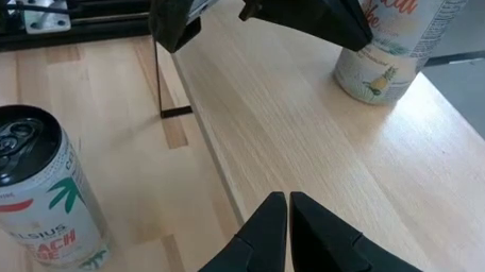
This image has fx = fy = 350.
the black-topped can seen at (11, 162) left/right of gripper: Left.
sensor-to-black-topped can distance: 17.8 centimetres.
